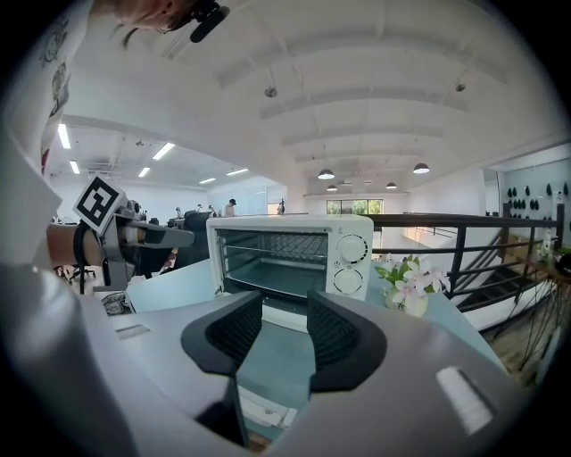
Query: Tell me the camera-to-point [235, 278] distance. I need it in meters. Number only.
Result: 0.396
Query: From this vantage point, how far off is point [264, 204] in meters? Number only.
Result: 5.458
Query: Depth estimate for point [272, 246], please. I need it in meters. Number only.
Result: 0.581
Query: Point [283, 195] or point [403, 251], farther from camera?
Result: point [283, 195]
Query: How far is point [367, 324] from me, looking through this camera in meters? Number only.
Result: 0.051
